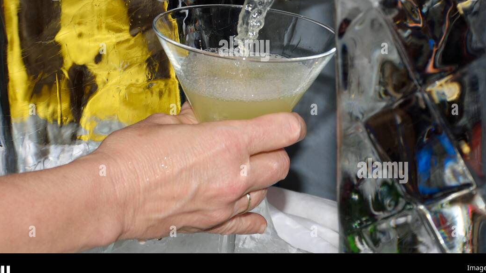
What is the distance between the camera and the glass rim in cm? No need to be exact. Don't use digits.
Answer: Fifty-one centimetres
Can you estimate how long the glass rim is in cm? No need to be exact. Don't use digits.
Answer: Eleven centimetres
